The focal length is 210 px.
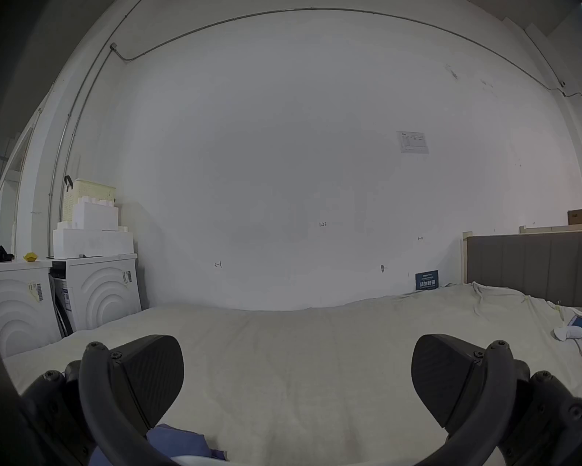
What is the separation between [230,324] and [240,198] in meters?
0.718

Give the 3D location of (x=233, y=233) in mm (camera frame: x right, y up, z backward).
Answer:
(-344, -3, -1217)

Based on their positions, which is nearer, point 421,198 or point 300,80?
point 421,198

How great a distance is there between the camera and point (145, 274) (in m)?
1.266

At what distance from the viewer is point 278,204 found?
1202mm

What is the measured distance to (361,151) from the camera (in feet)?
3.858

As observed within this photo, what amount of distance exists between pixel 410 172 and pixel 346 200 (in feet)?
1.577

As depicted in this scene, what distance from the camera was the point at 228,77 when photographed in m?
1.274

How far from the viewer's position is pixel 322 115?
1204mm

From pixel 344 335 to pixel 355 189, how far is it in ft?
2.691

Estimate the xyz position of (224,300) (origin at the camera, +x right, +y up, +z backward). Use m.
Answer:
(-0.412, -0.419, -1.200)

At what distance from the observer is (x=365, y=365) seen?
48.0 cm

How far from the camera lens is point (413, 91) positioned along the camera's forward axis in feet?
3.793

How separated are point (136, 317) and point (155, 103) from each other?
5.547 feet

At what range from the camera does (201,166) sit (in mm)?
1257

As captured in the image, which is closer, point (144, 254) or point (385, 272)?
point (385, 272)

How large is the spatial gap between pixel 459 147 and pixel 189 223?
1991 millimetres

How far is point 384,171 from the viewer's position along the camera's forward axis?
1.160m

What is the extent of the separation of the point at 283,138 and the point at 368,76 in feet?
2.749

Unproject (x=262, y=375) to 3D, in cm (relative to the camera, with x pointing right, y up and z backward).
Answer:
(-8.1, -38.9, -48.0)
